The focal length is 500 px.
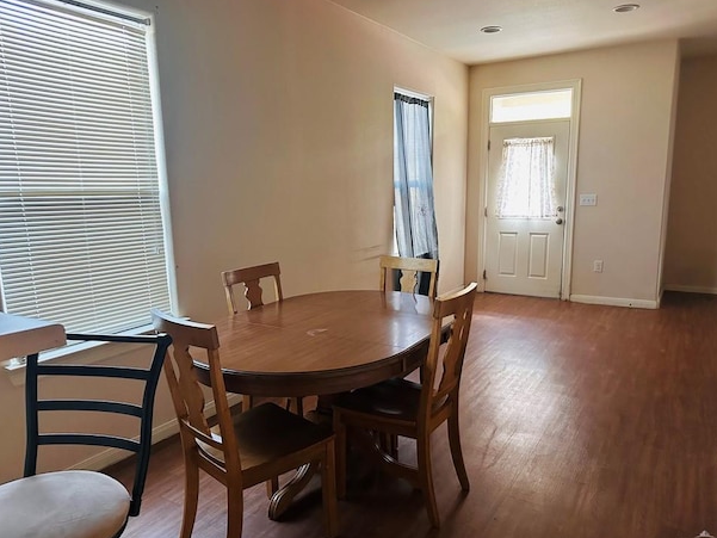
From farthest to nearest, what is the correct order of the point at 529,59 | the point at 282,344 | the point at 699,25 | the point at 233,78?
the point at 529,59
the point at 699,25
the point at 233,78
the point at 282,344

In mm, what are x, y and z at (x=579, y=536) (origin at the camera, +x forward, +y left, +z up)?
(1898, -844, -1023)

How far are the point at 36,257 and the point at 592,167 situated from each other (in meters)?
5.20

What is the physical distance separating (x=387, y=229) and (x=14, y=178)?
3.00 m

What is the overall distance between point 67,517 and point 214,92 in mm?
2336

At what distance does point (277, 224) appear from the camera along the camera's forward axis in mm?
3342

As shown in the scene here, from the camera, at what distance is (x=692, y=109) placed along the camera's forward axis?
18.8 feet

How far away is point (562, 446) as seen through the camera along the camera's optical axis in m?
2.55

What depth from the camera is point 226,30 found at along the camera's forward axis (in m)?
2.88

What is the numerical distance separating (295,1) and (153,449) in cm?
288

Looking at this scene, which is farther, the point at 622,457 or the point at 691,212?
the point at 691,212

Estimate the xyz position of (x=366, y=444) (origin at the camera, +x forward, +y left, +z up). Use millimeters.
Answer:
(2125, -36, -749)

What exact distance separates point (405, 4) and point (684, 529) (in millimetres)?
3549

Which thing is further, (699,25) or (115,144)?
(699,25)

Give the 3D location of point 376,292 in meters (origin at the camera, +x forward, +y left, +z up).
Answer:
(2.82, -0.10, -0.13)

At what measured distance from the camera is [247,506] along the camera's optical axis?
2.12 m

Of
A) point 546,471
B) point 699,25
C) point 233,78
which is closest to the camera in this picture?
point 546,471

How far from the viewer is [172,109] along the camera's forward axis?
264cm

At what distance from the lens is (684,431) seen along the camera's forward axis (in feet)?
8.80

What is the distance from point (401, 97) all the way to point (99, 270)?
3.19m

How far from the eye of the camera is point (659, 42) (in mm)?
4883

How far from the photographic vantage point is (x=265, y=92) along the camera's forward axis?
3178mm

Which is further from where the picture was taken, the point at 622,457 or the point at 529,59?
the point at 529,59
